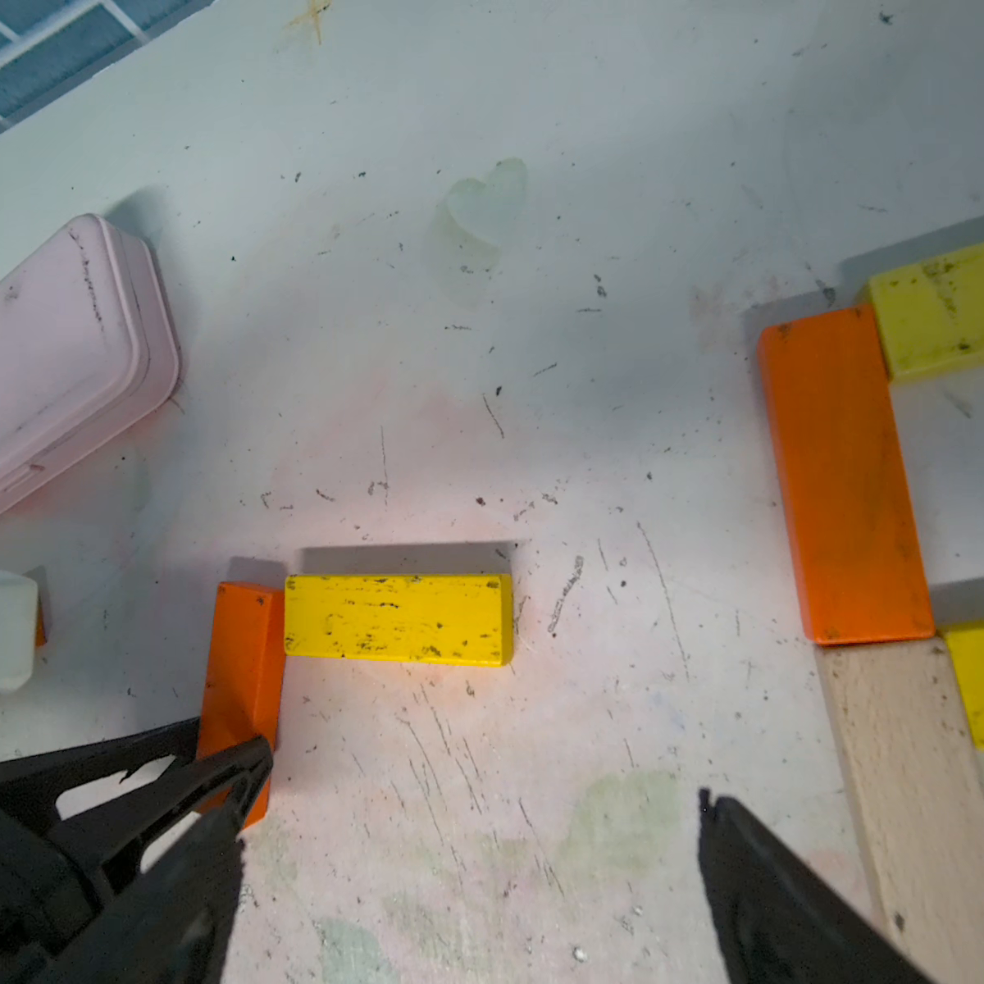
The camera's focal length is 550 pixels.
Want to know: the orange block at pixel 824,374 or the pink case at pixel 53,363, nearer the gripper tips?
1. the pink case
2. the orange block
2.
